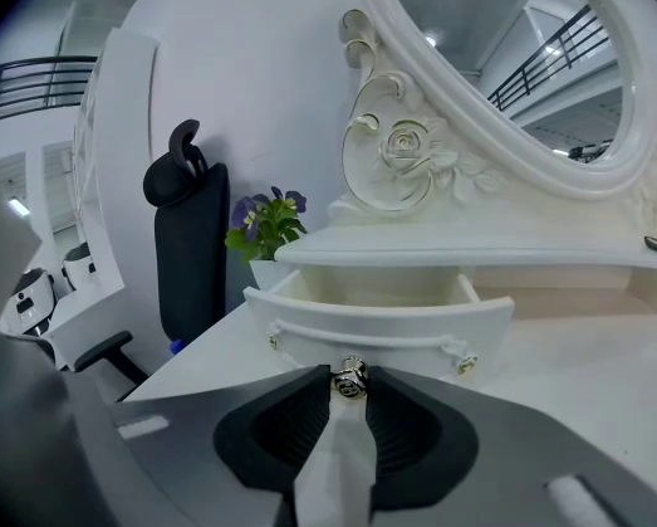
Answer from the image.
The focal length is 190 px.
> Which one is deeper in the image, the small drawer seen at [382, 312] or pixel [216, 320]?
Pixel [216, 320].
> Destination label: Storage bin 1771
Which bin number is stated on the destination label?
Bin 1771
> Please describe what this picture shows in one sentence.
A gripper is positioned in front of an open drawer of an ornate white dressing table with a mirror, beside which are a plant with purple flowers and a black office chair.
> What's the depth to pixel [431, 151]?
About 190 mm.
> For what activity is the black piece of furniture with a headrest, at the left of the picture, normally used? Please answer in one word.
Sitting
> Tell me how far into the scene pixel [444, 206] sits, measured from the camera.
About 210 mm.
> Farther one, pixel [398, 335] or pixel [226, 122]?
Pixel [226, 122].
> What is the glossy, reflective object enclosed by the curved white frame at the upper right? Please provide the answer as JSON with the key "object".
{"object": "mirror"}
